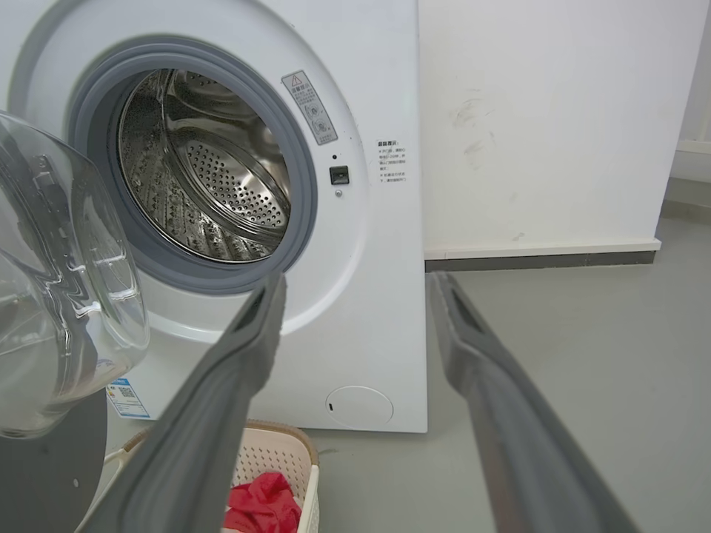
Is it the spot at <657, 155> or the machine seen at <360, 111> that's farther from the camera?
spot at <657, 155>
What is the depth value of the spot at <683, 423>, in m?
0.625
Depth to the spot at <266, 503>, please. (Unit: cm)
51.7
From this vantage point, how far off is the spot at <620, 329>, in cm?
84.5
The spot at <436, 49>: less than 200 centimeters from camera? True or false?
True
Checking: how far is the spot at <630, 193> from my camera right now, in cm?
97.5
